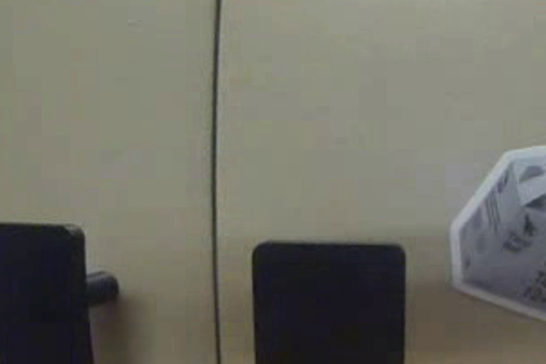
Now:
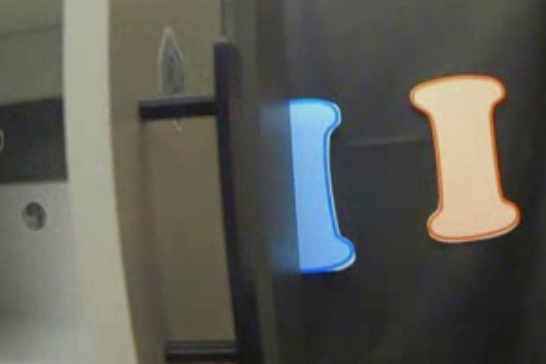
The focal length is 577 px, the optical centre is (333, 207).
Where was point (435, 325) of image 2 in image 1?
out of view
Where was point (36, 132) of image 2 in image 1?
hidden
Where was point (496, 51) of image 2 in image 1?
out of view
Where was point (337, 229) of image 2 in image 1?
out of view
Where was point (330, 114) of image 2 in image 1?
out of view
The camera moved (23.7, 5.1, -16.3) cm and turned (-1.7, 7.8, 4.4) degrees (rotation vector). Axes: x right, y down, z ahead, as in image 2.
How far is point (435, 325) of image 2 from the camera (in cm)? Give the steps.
In image 1: out of view, so can't triangulate
Depth ≈ 96.8 cm
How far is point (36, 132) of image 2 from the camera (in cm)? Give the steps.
In image 1: hidden, so can't triangulate
Depth ≈ 64.1 cm
